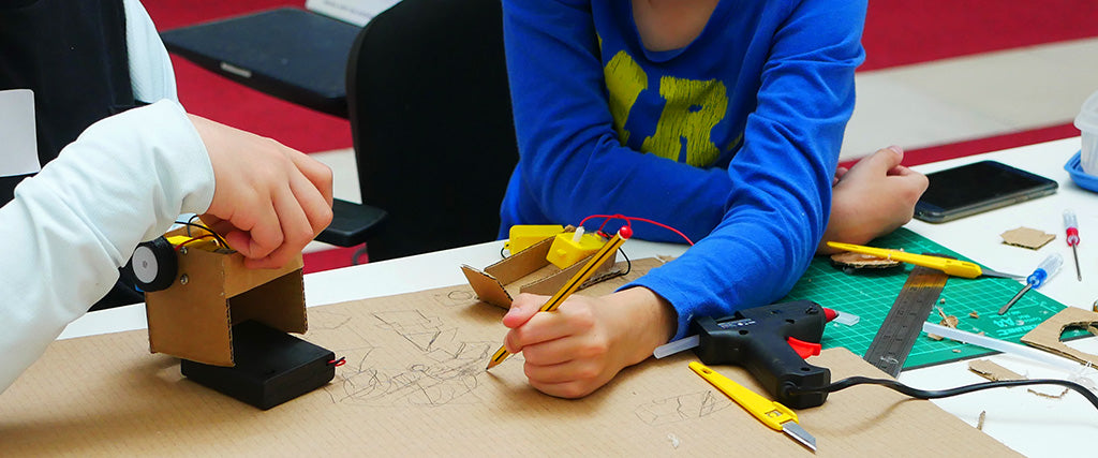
(1) From the camera, how far is the yellow utility knife at column 925, row 262? Measure in mm.
Solution: Its depth is about 1325 mm.
(2) which one is more distant the cardboard scrap at column 530, row 275 or the yellow pencil at column 574, row 283
Solution: The cardboard scrap, I'd say.
(3) If I'm looking through this camera, how far away is the corrugated cardboard at column 222, row 305? Measure in mm.
Solution: I'd say 1062 mm.
(4) The green cutting mat nearer to the lens than the black battery pack? Yes or no?
Solution: no
(5) I'd like the distance from the camera to the spot at pixel column 133, row 177. Measure in mm.
Solution: 994 mm or so.
(6) Please tell me the depth of the spot at pixel column 723, row 283 as seen from the camera. Measure in mm.
Solution: Close to 1208 mm.
